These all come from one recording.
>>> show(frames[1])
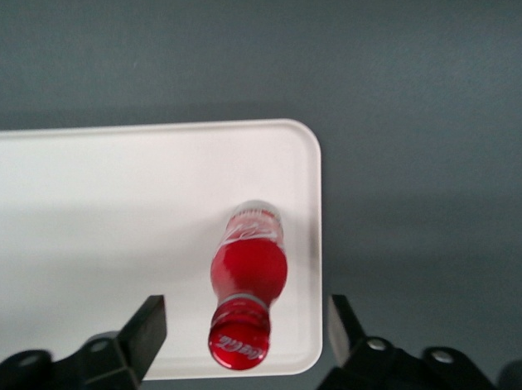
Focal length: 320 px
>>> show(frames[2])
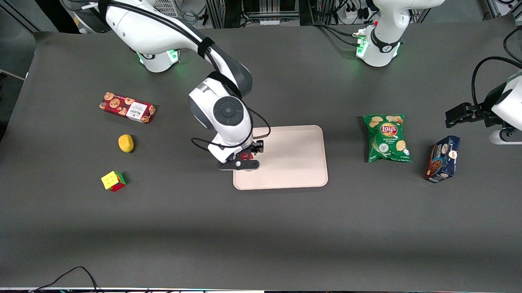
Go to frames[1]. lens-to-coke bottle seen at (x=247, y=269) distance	187 millimetres.
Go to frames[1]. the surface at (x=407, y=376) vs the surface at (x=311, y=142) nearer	The surface at (x=407, y=376).
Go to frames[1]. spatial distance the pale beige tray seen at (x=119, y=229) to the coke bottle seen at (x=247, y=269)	172 millimetres.
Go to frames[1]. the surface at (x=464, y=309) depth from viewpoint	324 millimetres.
